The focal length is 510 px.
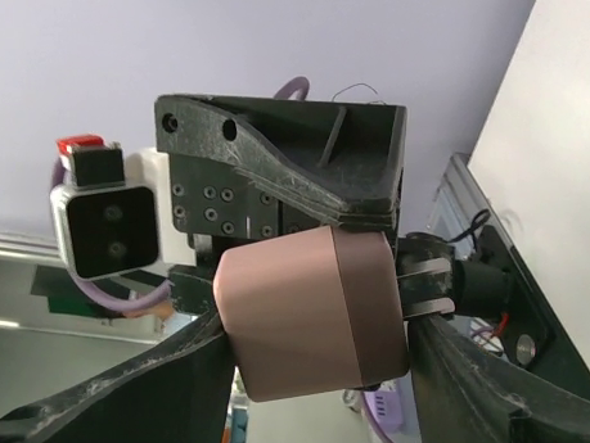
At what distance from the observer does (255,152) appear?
0.560 feet

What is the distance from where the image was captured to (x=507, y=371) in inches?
3.42

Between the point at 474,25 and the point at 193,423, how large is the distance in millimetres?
699

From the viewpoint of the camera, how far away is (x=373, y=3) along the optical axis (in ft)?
2.183

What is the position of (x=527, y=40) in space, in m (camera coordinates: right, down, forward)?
(0.288, -0.224, 0.615)

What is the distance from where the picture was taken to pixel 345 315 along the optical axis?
0.403ft

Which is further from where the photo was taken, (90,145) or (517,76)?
(517,76)

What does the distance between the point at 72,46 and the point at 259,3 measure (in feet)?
0.849

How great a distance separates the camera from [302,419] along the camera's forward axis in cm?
268.5

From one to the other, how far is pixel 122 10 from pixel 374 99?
355 mm

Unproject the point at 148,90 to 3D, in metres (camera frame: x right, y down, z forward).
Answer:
(-0.205, -0.184, 0.737)

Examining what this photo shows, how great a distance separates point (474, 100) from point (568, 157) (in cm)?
26.7

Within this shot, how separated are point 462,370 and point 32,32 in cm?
76.8

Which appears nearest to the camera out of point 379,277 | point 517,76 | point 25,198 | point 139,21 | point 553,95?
point 379,277

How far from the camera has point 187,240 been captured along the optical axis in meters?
0.247

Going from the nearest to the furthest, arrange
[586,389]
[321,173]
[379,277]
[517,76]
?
[379,277] < [321,173] < [586,389] < [517,76]

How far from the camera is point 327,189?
137mm

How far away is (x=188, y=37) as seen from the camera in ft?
2.288

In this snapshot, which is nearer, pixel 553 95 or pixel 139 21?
pixel 553 95

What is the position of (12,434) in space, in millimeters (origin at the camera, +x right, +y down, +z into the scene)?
(-26, 20, 47)

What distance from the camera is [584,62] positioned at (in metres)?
0.489

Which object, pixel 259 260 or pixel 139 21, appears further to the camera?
pixel 139 21

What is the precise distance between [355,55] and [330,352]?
637 millimetres
